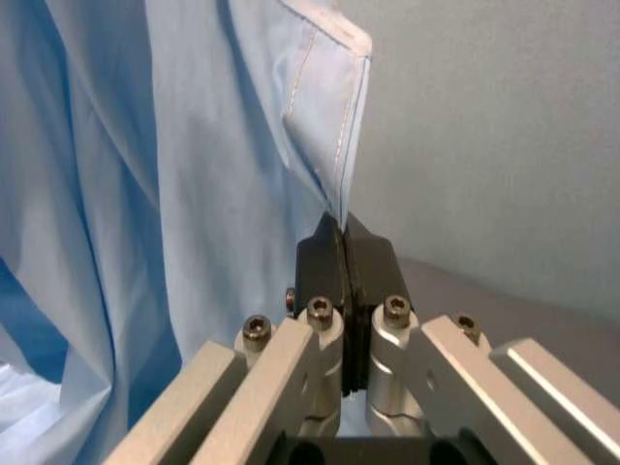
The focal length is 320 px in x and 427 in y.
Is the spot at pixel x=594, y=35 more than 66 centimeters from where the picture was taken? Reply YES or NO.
NO

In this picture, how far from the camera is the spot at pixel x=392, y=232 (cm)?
51.1 centimeters

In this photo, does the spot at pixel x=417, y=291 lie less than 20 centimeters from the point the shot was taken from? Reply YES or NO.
NO

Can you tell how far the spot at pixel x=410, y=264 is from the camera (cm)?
50.1 centimeters

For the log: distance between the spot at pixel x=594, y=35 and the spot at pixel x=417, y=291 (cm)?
28.7 centimeters

